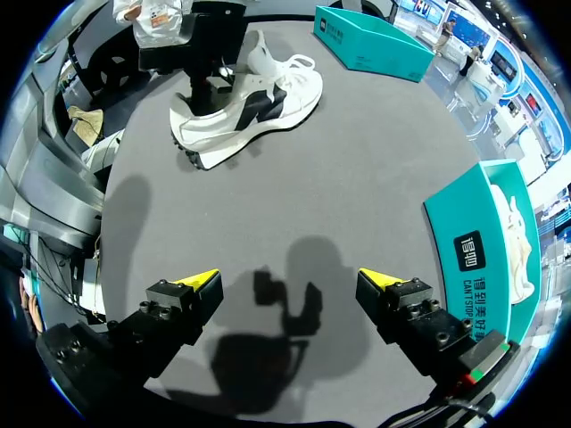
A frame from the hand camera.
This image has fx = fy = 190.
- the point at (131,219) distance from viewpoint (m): 0.24
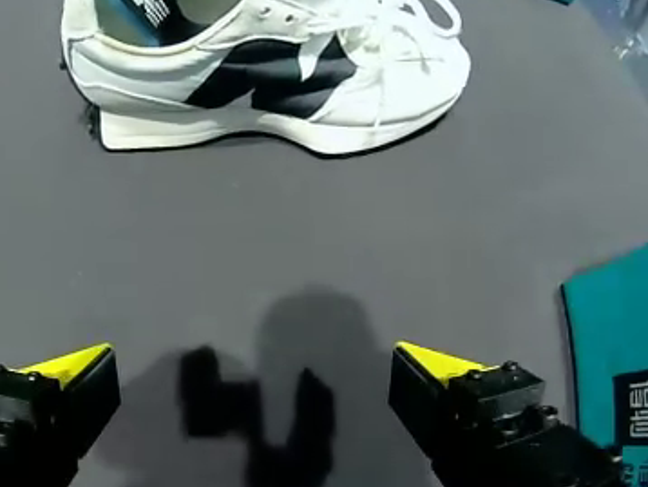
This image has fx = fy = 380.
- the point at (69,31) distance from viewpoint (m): 0.15
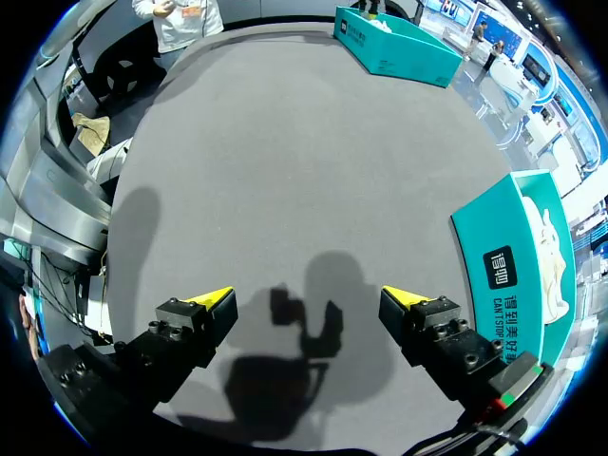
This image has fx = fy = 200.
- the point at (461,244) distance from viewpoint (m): 0.25
